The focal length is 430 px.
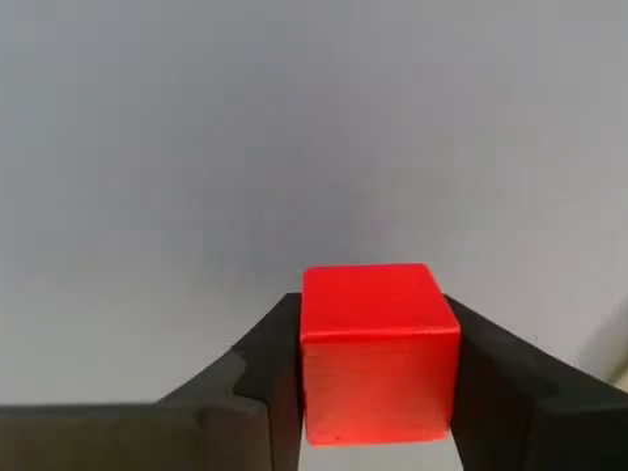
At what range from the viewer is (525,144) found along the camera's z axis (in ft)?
0.410

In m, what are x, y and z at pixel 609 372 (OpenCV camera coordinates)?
(0.140, 0.065, 0.192)

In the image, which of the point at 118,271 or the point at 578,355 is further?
the point at 578,355

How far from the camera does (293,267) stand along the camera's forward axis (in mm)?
127

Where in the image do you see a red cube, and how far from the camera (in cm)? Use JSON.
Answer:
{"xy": [377, 352], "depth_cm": 7.5}

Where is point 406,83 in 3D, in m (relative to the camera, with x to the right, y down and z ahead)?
(0.024, -0.039, 0.108)

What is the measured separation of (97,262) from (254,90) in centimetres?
6.0

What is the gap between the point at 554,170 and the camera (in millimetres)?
132

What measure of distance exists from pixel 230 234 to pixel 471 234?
7.6cm

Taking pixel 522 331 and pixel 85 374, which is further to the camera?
pixel 522 331

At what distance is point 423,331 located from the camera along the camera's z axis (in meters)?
0.075

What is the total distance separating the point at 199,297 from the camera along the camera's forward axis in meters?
0.124

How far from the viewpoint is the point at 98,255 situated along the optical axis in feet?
0.365

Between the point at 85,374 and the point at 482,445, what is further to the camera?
the point at 85,374

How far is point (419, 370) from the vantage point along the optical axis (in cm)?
7.7

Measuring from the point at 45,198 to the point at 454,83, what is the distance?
0.348 feet

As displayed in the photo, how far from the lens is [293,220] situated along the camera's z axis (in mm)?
119

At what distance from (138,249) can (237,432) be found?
0.254ft
